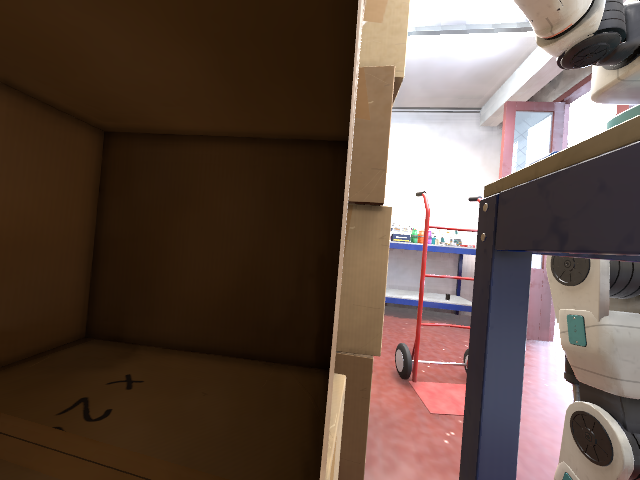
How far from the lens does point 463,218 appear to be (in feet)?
10.54

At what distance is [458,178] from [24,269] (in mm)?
3747

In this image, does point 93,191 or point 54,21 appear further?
point 93,191

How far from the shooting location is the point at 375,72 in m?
0.72

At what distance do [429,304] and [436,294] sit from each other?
0.50 metres

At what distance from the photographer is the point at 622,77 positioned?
1.631ft

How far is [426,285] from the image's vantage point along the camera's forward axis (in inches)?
128.19

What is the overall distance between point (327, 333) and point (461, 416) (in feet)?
3.69

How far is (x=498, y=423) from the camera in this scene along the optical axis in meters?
0.26

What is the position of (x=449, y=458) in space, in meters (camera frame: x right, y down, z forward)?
(0.490, 0.827, 0.933)

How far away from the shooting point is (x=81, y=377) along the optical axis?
0.44 metres

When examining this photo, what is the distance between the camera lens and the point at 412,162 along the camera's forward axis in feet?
10.89

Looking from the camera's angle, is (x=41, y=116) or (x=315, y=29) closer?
(x=315, y=29)

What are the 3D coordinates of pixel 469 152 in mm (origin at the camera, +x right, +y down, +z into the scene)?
(1954, -1144, 3222)

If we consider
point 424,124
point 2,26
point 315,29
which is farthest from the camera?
point 424,124

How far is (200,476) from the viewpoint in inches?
10.89

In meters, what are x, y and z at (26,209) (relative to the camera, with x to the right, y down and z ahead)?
(-0.554, -0.058, 0.465)

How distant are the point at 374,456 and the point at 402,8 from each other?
1527mm

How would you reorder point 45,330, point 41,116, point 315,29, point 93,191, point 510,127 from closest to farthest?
point 315,29
point 41,116
point 45,330
point 93,191
point 510,127

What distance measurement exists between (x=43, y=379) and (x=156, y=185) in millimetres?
411

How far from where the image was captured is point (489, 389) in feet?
0.87

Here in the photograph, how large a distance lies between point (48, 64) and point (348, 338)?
2.712ft

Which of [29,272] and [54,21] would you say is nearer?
[54,21]
